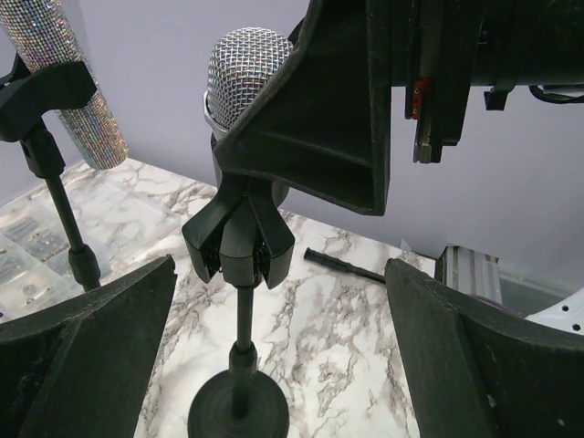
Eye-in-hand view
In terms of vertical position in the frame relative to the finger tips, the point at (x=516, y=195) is further up.
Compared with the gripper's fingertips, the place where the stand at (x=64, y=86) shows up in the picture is higher.
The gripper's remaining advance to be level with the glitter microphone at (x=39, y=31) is 17.3 cm.
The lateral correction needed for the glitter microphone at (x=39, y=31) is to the left.
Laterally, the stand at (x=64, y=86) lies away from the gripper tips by 16.4 cm left.
